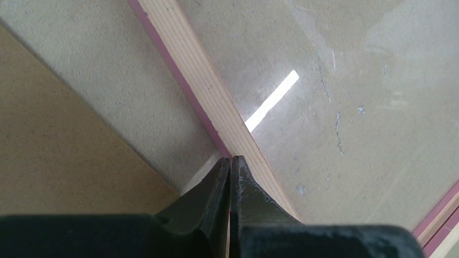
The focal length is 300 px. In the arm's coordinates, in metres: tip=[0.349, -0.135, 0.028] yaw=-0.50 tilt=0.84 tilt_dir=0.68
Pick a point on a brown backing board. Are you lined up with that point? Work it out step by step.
Brown backing board: pixel (42, 161)
Going straight down, the gripper lands at: (219, 155)
Gap right in the picture ≈ -0.083 m
Gap up in the picture ≈ 0.005 m (measured in the arm's xy plane; from this camera angle, the point appears below the landing spot)
Picture right, in the arm's axes = (cos(yaw), sin(yaw)) = (cos(-0.50), sin(-0.50)) = (0.878, -0.479)
Picture up, in the arm's axes = (-sin(yaw), cos(yaw)) = (0.479, 0.878)
Move = gap right · picture right + gap up · picture up = -0.083 · (0.878, -0.479) + 0.005 · (0.479, 0.878) = (-0.070, 0.044) m
New position = tip + move = (0.349, -0.135) + (-0.070, 0.044) = (0.279, -0.091) m
Length of the move = √((-0.070)² + 0.044²) = 0.083 m
Lined up (within 0.02 m)? 0.083 ≥ 0.02, so no
